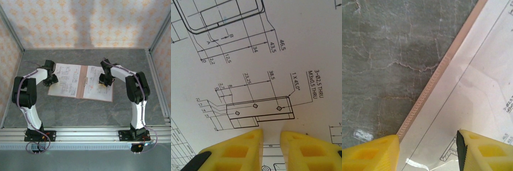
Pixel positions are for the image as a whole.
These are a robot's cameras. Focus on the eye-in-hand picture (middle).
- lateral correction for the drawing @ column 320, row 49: right by 2.0 cm
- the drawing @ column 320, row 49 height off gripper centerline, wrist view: up by 5.8 cm
